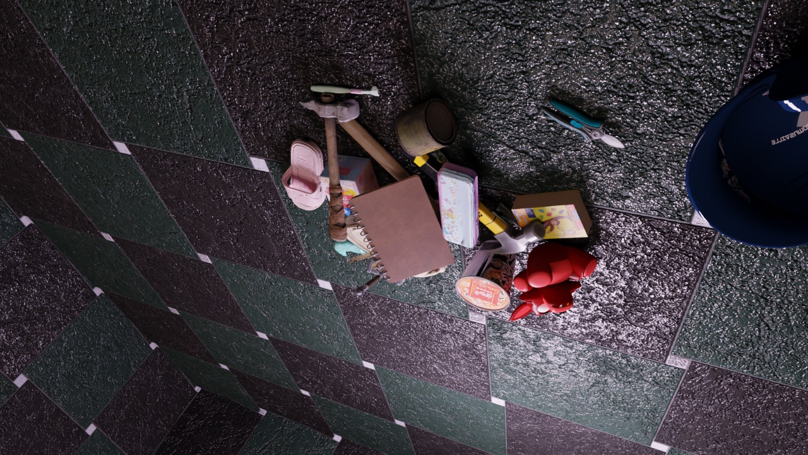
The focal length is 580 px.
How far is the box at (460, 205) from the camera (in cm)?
113.7
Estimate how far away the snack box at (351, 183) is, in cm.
128.5
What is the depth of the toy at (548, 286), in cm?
123.1
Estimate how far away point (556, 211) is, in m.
1.118
